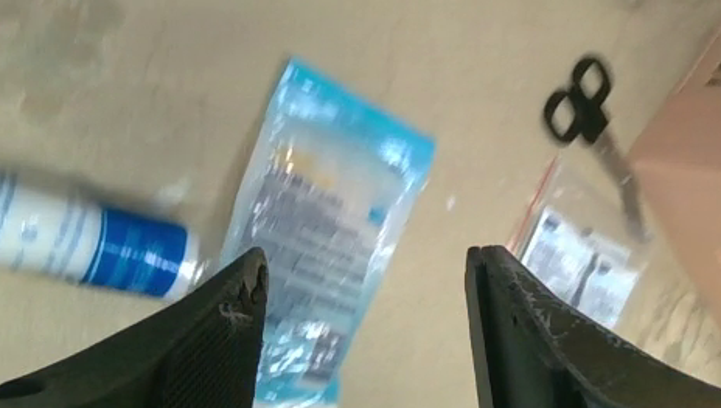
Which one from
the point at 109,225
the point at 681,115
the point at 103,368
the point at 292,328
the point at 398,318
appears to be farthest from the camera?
the point at 681,115

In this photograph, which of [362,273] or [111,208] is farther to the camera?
[362,273]

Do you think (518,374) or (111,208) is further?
(111,208)

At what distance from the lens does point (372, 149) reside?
1.109 feet

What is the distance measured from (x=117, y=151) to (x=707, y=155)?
337 millimetres

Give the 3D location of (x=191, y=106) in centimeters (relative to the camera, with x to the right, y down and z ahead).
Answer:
(-7.3, -4.3, 29.5)

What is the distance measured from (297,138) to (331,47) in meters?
0.048

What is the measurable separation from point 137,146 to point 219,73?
47 mm

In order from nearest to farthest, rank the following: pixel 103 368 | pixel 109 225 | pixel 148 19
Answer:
pixel 103 368
pixel 109 225
pixel 148 19

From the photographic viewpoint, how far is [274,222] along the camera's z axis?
31.2 centimetres

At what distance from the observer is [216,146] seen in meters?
0.304

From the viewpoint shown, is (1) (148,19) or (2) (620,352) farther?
(1) (148,19)

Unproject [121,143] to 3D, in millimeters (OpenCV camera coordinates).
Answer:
(-98, -26, 283)

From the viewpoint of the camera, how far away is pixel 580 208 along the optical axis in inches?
16.85

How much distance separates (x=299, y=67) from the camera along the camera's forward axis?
312mm

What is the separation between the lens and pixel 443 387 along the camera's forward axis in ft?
1.297

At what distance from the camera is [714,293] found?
1.641ft

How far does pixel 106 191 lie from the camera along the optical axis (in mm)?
284

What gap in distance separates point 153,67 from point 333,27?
0.087 metres

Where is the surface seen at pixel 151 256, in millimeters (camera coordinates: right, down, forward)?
(-80, 20, 267)

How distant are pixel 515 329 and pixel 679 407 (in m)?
0.038

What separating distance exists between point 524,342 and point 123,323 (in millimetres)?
239

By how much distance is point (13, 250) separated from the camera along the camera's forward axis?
243mm
